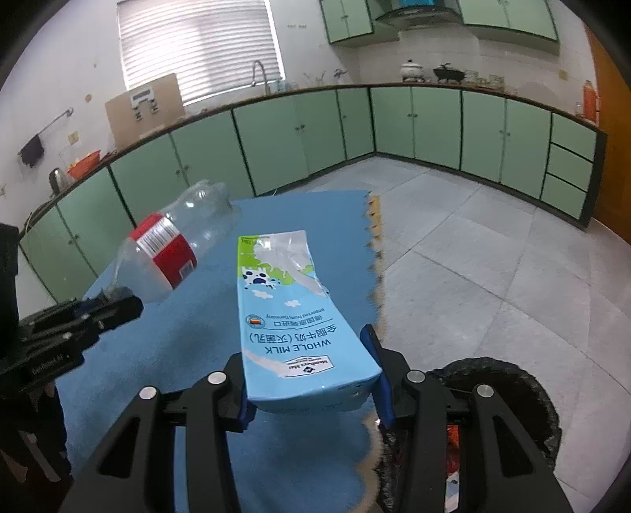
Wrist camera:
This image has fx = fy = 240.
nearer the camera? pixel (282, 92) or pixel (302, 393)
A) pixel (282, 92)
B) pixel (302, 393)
B) pixel (302, 393)
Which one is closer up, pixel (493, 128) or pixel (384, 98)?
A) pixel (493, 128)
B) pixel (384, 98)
A) pixel (493, 128)
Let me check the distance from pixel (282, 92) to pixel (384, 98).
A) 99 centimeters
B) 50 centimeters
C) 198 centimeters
A) 99 centimeters
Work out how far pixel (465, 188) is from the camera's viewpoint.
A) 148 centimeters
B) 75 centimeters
A) 148 centimeters
